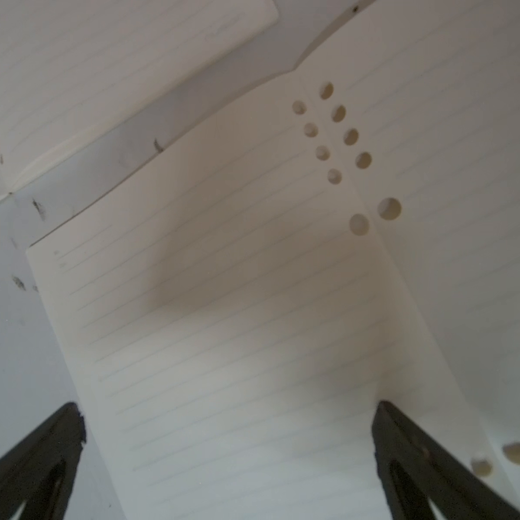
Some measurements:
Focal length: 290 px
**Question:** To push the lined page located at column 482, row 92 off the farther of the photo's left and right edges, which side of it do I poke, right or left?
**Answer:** Right.

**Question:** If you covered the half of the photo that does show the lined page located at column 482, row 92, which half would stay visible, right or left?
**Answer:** Left.

